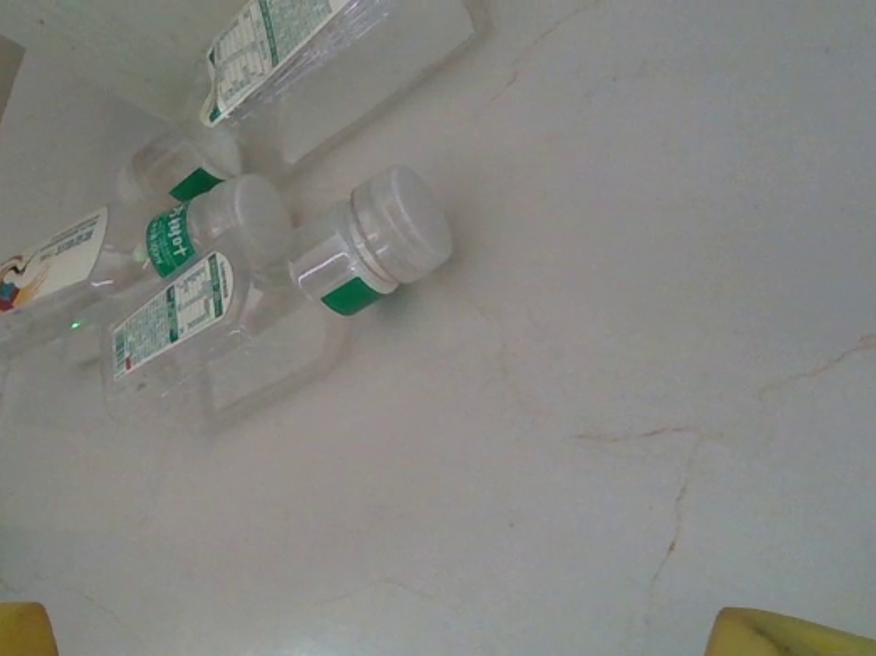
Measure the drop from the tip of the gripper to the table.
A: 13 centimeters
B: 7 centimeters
A: 13 centimeters

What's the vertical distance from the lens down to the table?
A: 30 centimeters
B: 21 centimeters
B: 21 centimeters

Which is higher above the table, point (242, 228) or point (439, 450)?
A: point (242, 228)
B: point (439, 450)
A: point (242, 228)

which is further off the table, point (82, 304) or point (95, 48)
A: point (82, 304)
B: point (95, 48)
B: point (95, 48)

